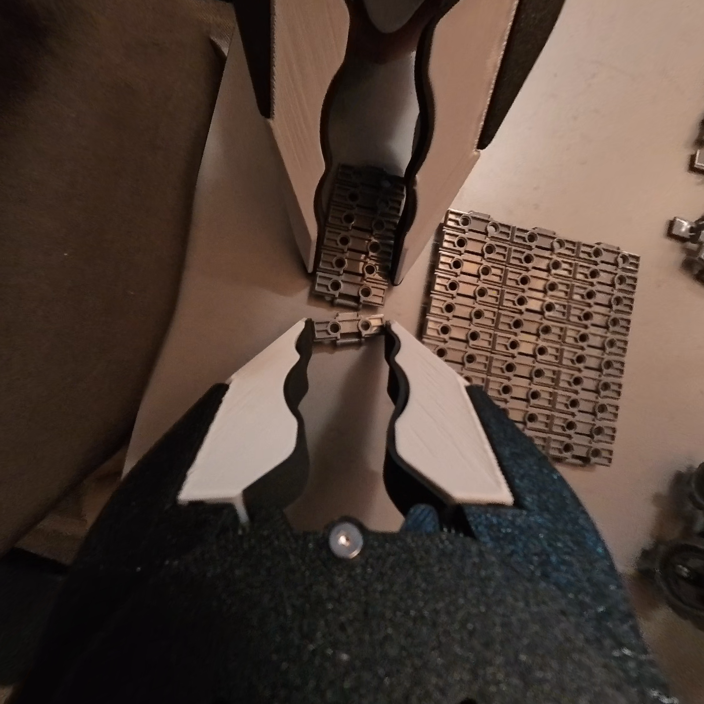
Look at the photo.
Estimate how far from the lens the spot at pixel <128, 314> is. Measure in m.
0.140 m.
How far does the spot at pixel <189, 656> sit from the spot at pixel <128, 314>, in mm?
143 mm.
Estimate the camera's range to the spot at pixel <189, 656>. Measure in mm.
40 mm.
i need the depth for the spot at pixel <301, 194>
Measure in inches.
4.8 in.
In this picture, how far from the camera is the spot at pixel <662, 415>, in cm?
17.1 cm.
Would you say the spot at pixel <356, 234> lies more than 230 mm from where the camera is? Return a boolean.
False
